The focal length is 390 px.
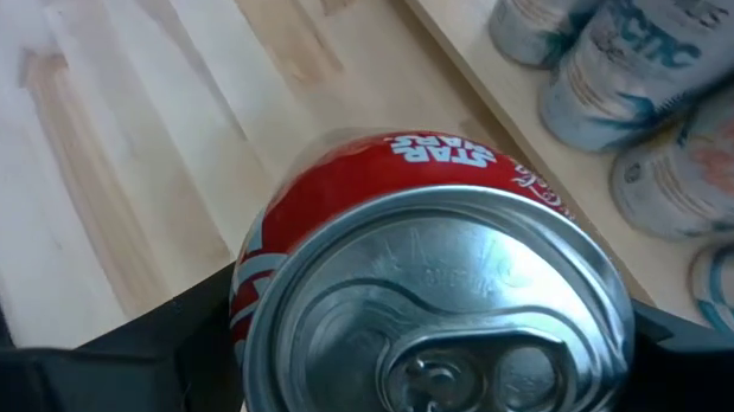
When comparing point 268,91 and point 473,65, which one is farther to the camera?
point 268,91

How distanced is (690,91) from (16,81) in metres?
0.42

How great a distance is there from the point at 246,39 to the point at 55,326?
235 millimetres

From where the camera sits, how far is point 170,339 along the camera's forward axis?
0.06 m

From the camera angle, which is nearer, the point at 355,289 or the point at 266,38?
the point at 355,289

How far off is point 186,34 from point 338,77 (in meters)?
0.12

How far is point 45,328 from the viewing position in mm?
236

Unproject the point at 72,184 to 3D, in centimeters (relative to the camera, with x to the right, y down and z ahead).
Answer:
(-20.5, -1.5, 26.2)

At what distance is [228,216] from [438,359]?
22.9 cm

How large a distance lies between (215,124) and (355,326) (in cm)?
25.7

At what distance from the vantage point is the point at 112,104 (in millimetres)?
278

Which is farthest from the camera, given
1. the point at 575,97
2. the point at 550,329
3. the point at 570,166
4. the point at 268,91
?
the point at 268,91

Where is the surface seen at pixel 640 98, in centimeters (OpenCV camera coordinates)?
(11.7, -4.6, 16.5)

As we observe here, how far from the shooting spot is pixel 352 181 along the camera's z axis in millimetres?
61

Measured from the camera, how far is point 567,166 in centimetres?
21.9

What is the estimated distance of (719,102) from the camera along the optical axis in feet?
0.48

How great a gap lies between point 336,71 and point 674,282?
0.799 ft

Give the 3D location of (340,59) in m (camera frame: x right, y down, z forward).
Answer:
(-0.020, -0.109, 0.287)

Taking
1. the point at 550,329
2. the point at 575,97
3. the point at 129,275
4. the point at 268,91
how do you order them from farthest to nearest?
the point at 268,91 → the point at 129,275 → the point at 575,97 → the point at 550,329

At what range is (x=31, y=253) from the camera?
24.8 cm

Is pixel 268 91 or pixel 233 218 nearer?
pixel 233 218

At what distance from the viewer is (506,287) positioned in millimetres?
52

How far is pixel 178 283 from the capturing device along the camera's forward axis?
24.4 cm
